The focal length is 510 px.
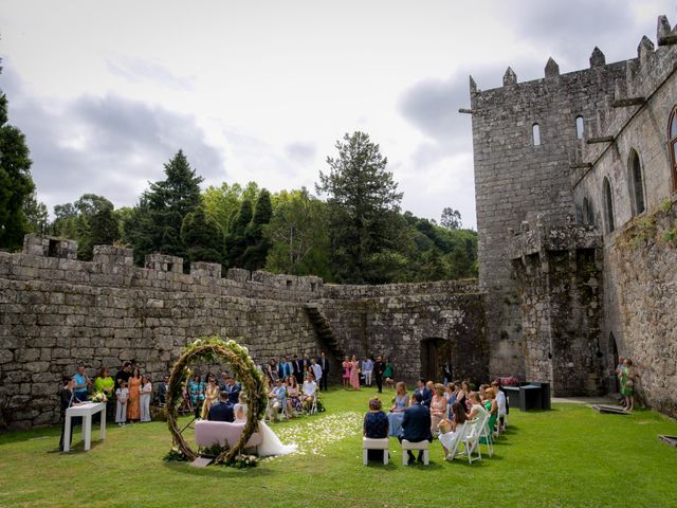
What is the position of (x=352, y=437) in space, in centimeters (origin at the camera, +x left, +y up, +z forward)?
(-30, -382, 1066)

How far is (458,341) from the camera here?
2133cm

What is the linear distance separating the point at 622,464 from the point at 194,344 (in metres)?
7.46

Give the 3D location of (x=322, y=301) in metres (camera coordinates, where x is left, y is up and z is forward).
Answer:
(0.71, -2.05, 22.25)

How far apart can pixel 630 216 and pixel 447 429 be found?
9.28 meters

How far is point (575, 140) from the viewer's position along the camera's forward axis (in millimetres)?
21031

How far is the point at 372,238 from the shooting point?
109 feet

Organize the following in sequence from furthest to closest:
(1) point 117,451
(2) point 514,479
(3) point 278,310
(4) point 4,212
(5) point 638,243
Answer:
(4) point 4,212, (3) point 278,310, (5) point 638,243, (1) point 117,451, (2) point 514,479

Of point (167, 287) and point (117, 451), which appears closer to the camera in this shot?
point (117, 451)

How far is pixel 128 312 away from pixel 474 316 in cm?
1380

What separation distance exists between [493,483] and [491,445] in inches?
77.1

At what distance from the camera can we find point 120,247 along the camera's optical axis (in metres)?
14.1

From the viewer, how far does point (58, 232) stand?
1645 inches

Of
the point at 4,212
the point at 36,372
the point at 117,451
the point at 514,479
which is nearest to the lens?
the point at 514,479

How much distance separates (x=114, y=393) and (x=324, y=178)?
24966mm

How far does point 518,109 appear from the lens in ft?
72.2

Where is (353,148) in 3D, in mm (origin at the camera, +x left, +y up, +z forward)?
(-1050, 7202, 35031)

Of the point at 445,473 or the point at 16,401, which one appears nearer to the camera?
the point at 445,473

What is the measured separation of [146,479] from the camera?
745 centimetres

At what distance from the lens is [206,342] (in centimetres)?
930

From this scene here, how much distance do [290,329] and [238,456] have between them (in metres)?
11.7

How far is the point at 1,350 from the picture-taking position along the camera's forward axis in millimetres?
10641

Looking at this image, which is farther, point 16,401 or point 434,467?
point 16,401
